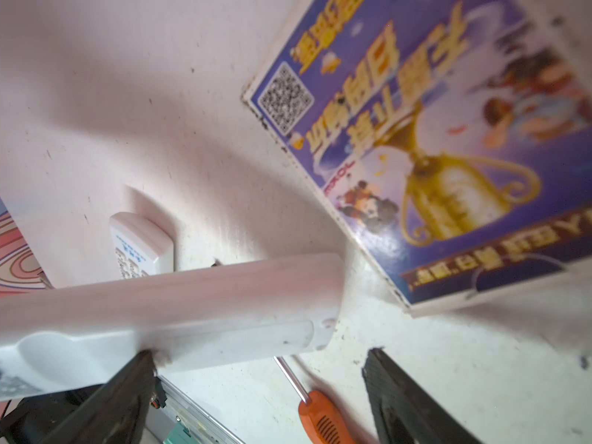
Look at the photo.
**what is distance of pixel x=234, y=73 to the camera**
About 96 mm

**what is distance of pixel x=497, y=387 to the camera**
About 109 mm

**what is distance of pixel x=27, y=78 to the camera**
About 163 mm

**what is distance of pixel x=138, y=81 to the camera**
About 118 mm

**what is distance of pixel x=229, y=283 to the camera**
About 87 mm

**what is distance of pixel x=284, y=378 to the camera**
About 180 mm

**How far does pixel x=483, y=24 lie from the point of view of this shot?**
About 54 mm

